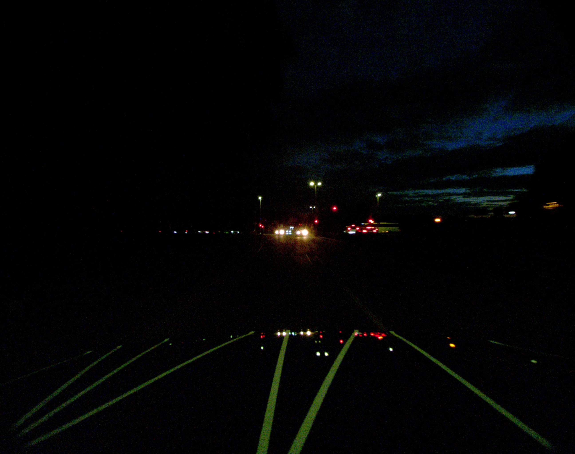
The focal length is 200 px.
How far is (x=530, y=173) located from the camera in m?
31.1

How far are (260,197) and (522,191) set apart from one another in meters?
54.7

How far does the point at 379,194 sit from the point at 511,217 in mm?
27006

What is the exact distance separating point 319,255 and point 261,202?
2110 inches

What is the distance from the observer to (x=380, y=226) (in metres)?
63.7

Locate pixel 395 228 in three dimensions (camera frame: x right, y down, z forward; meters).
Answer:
(33.59, -0.20, 63.61)

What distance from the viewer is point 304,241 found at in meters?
21.8

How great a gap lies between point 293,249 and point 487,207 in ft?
279

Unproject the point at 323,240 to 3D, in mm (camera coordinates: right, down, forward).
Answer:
(3775, 1175, 21600)

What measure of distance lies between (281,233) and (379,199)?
32.4 m

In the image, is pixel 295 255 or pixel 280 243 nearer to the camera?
pixel 295 255

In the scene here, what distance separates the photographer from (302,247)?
15422 millimetres

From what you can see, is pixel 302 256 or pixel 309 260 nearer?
pixel 309 260

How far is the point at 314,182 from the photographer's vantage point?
4387cm

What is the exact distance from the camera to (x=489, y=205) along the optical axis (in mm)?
65680

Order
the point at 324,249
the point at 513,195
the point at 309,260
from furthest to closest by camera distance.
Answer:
the point at 513,195 > the point at 324,249 > the point at 309,260

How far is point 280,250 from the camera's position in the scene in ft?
47.4

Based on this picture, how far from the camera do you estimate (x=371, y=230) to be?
90.0 ft

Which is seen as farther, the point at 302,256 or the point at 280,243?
the point at 280,243

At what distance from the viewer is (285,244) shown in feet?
62.1

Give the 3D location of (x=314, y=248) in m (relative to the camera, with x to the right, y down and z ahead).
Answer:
(1.89, 1.38, 14.68)

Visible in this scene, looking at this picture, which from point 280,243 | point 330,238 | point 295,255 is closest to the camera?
point 295,255

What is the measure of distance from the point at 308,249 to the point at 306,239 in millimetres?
10331
